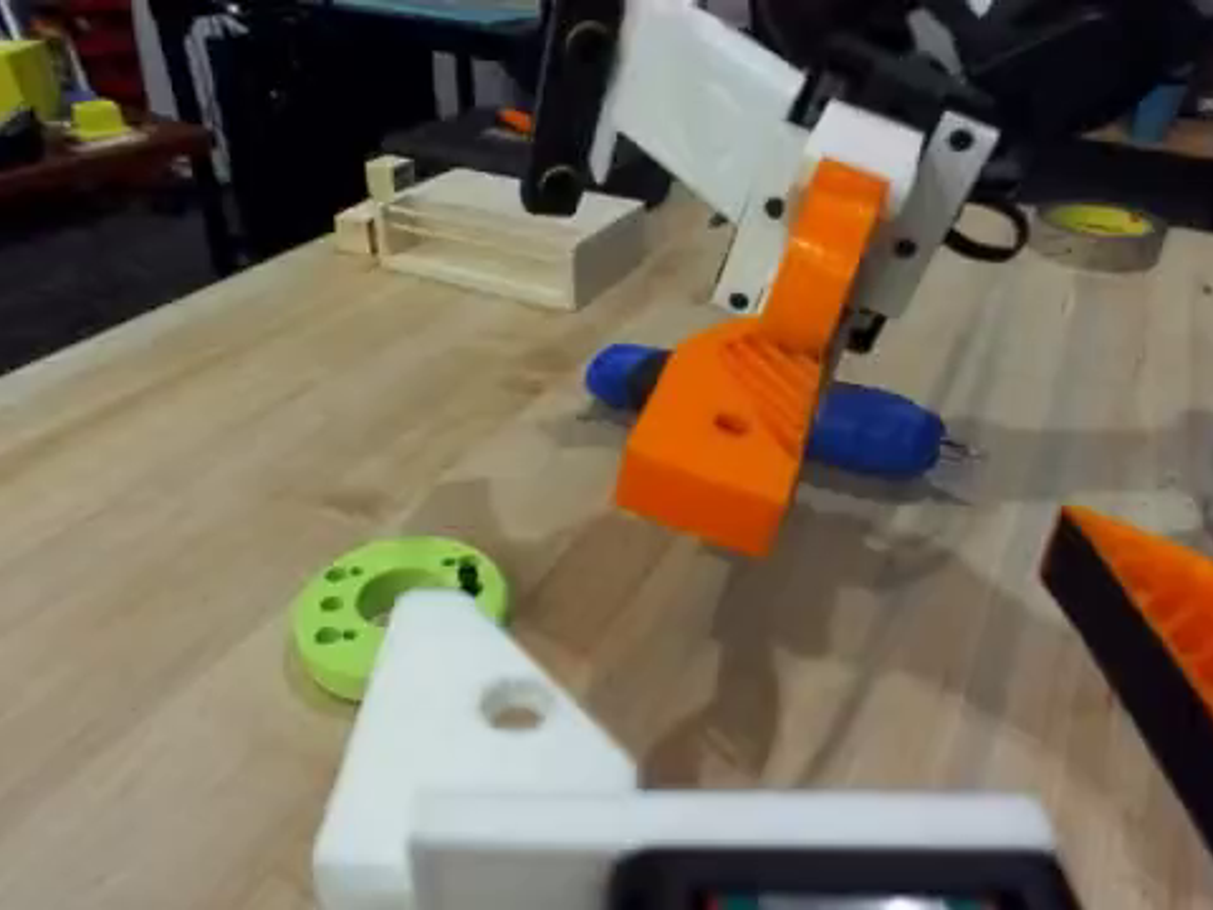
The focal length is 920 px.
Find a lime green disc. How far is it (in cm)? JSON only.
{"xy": [347, 597], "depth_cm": 38.9}
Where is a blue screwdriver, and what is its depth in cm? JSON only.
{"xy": [875, 433], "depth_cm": 47.8}
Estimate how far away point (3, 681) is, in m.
0.376
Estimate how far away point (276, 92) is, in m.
2.313
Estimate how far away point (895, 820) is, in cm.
10.5
